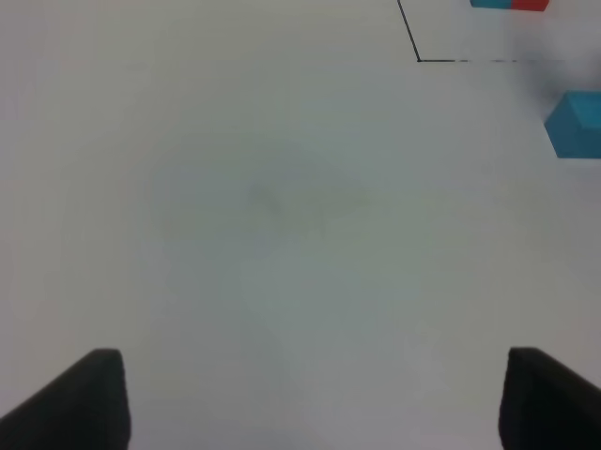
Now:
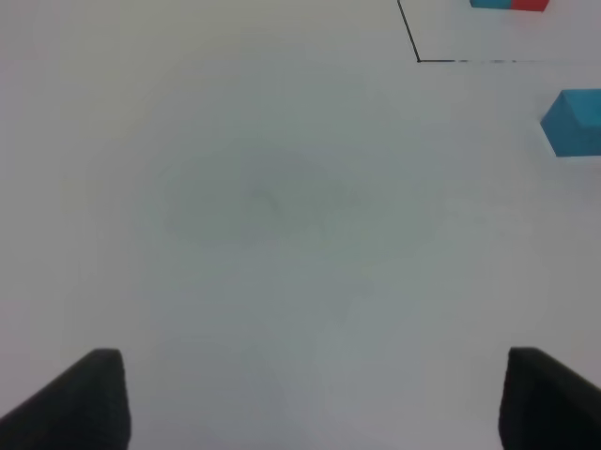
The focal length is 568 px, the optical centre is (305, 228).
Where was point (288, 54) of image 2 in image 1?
[287, 54]
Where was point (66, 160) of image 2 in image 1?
[62, 162]
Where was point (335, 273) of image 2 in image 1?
[335, 277]
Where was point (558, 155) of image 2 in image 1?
[560, 156]
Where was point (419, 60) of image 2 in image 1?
[419, 60]
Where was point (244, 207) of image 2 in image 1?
[243, 210]
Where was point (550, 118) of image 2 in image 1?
[554, 120]
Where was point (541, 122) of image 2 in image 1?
[544, 123]
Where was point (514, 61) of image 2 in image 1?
[515, 61]
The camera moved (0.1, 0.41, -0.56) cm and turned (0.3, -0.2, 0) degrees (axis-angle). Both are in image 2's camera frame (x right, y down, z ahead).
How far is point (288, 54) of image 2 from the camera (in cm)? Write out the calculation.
Same point in image 1: (287, 54)
Lens distortion: small
Corrected for the turn = (287, 54) rotated by (-0.3, 0.2, 0) degrees = (289, 57)
Parallax in y = 57 − 54 = 3 px, too small to triangulate
Depth by eye ≈ 51.8 cm
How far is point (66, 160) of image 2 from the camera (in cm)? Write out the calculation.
Same point in image 1: (62, 162)
Lens distortion: small
Corrected for the turn = (62, 162) rotated by (-0.3, 0.2, 0) degrees = (64, 165)
Parallax in y = 165 − 160 = 5 px, too small to triangulate
Depth by eye ≈ 42.0 cm
